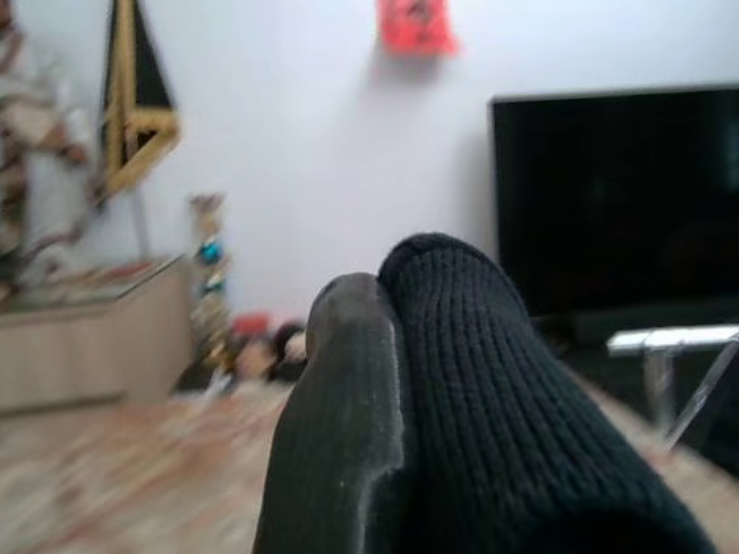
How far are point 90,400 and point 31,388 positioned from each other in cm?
9.4

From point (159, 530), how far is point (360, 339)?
1.816ft

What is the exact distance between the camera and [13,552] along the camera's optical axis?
0.516 metres

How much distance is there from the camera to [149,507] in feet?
1.864

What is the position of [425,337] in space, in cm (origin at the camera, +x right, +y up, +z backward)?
(0.7, -0.8, -7.1)

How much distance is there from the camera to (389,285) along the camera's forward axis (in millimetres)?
87

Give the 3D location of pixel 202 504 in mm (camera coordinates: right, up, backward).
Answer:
(-174, -238, -565)

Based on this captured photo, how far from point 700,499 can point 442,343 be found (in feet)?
1.831

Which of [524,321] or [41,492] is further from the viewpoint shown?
[41,492]

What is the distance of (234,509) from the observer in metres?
0.552

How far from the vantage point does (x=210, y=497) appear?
1.894 feet

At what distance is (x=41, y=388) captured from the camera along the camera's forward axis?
2.889 ft

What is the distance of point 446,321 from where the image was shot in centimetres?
7.2

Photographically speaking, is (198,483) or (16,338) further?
(16,338)

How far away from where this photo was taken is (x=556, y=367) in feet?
0.218

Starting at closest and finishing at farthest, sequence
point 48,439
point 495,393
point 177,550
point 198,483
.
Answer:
point 495,393 < point 177,550 < point 198,483 < point 48,439

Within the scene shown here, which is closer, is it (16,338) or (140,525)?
(140,525)

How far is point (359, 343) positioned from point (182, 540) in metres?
0.530

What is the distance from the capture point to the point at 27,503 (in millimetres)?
599

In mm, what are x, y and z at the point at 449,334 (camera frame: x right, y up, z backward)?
(10, -7, -70)

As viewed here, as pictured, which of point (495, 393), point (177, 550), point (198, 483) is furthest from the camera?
point (198, 483)

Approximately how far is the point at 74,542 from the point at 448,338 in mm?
595
